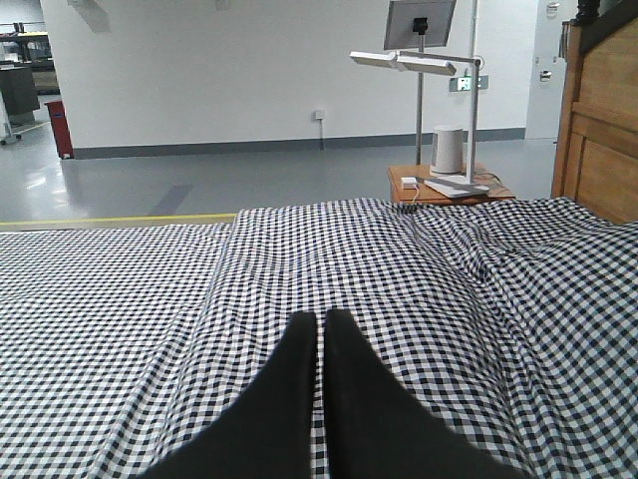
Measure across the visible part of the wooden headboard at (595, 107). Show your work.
Actual size ~ 51.5 cm
Edge pixels: (595, 22), (595, 212)
Apparent size = 212 - 22 = 190 px
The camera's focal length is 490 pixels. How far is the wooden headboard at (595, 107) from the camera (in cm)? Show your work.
Depth = focal length * actual size / apparent size = 490 * 51.5 / 190 = 132.8 cm
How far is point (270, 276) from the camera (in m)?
1.05
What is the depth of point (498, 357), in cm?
78.7
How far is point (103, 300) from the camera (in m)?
1.12
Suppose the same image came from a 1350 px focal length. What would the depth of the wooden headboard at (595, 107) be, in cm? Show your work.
Depth = focal length * actual size / apparent size = 1350 * 51.5 / 190 = 365.9 cm
